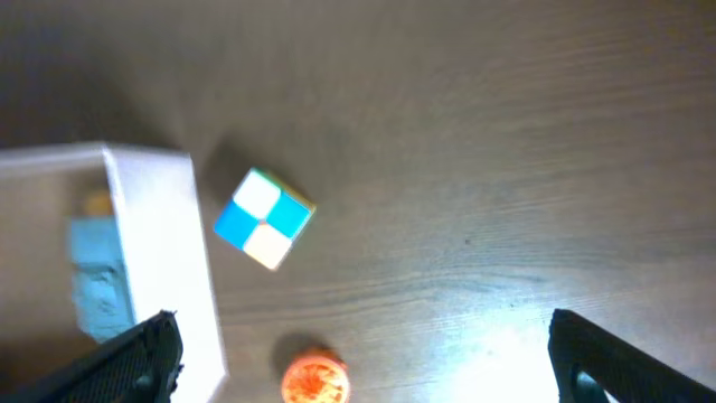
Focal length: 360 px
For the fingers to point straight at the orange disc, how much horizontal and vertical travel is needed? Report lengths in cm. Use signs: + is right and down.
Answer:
(-3.2, 17.9)
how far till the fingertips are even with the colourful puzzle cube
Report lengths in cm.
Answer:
15.1
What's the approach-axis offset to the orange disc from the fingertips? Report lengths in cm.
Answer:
12.7
